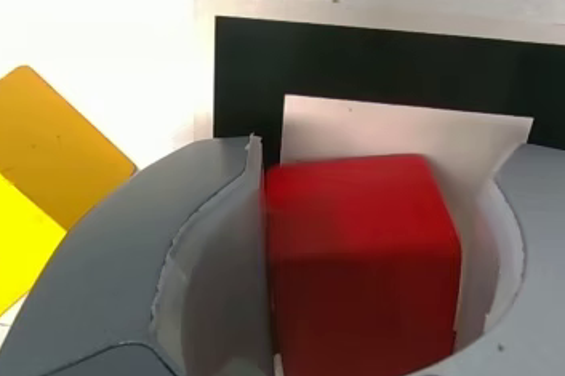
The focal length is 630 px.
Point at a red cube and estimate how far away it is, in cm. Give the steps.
Pixel: (362, 234)
Edge pixels: (271, 279), (459, 262)
Span in the image = √((459 − 271)² + (279 − 262)²) = 189 px
True span ≈ 3.7 cm
Depth = focal length × true span ÷ span in the image = 630 × 3.7 ÷ 189 = 12.3 cm
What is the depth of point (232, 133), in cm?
16.4
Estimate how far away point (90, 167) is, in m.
0.157
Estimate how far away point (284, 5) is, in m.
0.146
